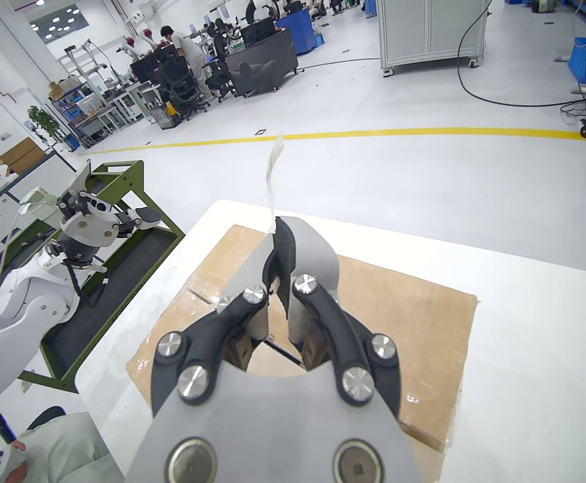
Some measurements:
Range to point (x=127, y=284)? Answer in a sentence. Its depth is about 0.8 m.
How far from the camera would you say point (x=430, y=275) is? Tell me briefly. About 0.4 m.
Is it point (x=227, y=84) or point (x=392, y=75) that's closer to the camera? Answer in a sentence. Point (x=392, y=75) is closer.
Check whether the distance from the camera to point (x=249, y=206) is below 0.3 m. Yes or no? no
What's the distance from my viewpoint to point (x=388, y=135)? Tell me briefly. Roughly 1.7 m from the viewpoint.
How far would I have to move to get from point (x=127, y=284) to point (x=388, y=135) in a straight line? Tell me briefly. Close to 1.9 m.
